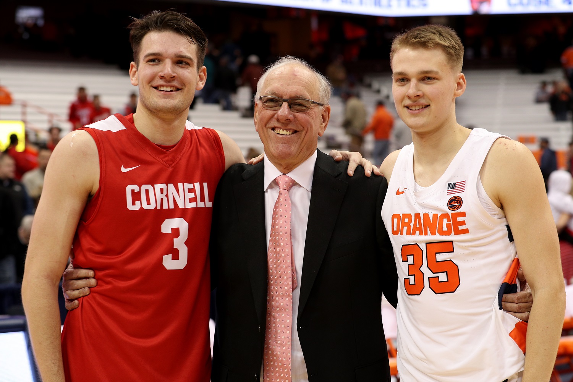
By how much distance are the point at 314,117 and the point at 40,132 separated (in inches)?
419

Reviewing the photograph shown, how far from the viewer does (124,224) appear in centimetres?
248

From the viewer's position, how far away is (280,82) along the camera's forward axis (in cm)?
261

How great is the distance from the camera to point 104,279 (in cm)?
248

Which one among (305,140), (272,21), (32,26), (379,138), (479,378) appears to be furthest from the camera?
(272,21)

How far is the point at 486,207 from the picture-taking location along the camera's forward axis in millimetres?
2252

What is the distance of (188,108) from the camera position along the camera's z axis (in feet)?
8.97

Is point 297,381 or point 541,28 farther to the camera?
point 541,28

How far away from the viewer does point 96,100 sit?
37.0 ft

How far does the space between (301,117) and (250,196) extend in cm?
43

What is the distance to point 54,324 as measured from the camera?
2.43 meters

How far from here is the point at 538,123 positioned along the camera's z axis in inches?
715

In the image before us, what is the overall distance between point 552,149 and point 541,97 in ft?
22.6

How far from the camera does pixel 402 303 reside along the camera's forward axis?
2488 mm

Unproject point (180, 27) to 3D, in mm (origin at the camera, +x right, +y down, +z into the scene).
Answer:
(-473, -731, 2615)

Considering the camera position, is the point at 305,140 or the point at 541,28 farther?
the point at 541,28

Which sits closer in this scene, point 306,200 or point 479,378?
point 479,378

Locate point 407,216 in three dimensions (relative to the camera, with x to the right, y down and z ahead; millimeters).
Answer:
(494, 102, 2395)

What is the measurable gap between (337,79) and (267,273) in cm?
1583

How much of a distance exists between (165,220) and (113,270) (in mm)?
302

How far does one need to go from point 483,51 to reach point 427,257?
23.7 m

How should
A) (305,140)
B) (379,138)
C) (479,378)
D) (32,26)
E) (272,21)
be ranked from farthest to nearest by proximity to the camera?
(272,21) → (32,26) → (379,138) → (305,140) → (479,378)

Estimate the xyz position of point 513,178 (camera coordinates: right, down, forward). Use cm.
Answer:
(85, -5, 219)
